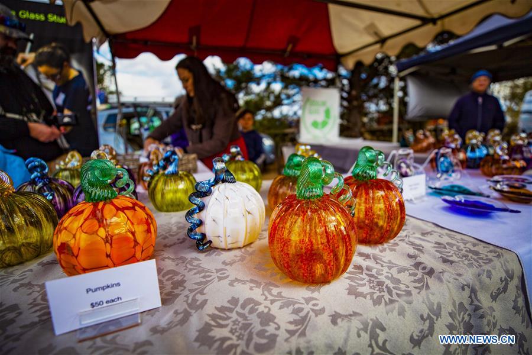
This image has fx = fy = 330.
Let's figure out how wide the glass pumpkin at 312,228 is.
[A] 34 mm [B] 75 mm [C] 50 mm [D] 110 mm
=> [D] 110 mm
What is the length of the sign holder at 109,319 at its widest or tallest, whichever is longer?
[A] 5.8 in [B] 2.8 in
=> [B] 2.8 in
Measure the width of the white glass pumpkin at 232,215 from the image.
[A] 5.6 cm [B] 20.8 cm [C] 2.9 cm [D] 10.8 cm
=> [D] 10.8 cm
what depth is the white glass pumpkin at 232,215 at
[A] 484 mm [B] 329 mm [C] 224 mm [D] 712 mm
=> [A] 484 mm
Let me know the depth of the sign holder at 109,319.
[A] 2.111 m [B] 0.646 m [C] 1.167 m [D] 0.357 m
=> [D] 0.357 m
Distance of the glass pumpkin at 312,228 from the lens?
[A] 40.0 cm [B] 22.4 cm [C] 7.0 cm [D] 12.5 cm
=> [A] 40.0 cm
